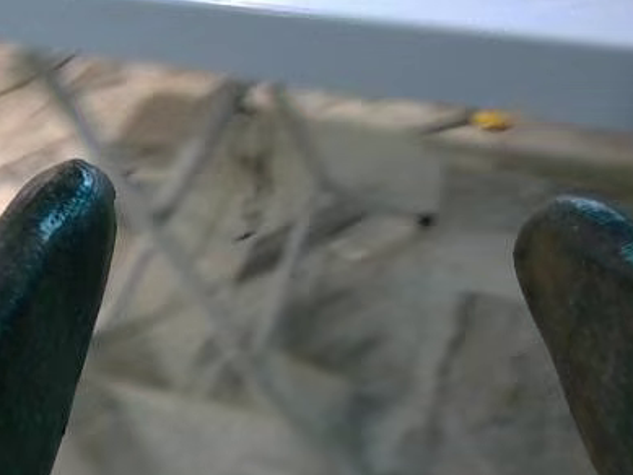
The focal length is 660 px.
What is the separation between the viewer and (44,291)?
7.1cm

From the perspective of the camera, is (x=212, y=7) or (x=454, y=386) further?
(x=454, y=386)

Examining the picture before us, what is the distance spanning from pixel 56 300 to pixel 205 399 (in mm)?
919

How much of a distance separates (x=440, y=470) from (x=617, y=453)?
884 millimetres

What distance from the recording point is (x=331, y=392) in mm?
974

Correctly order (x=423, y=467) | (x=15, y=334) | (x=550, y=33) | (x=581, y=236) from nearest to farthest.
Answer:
(x=15, y=334) → (x=581, y=236) → (x=550, y=33) → (x=423, y=467)

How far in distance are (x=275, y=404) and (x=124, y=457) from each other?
0.732 feet

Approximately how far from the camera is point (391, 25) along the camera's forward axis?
0.282 meters

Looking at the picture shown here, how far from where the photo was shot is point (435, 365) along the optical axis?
1016 millimetres

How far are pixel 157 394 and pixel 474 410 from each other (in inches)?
17.76

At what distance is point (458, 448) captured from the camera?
36.70 inches

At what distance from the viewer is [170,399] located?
0.953m

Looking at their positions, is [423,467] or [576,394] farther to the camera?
[423,467]

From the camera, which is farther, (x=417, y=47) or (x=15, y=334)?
(x=417, y=47)

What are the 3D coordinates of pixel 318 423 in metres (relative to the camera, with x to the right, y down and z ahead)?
(0.001, 0.258, 0.942)

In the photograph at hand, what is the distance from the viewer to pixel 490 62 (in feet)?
0.923

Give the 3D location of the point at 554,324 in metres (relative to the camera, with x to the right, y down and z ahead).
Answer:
(0.032, 0.012, 0.095)

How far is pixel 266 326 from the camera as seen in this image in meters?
0.928

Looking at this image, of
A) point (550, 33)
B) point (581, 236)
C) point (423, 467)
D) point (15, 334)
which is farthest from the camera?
point (423, 467)

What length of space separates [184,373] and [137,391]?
0.073 m

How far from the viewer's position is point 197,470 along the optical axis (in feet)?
2.904

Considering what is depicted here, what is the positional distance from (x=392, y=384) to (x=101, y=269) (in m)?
0.934

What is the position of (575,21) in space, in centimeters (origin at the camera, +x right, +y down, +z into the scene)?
(10.7, -8.9, 27.8)
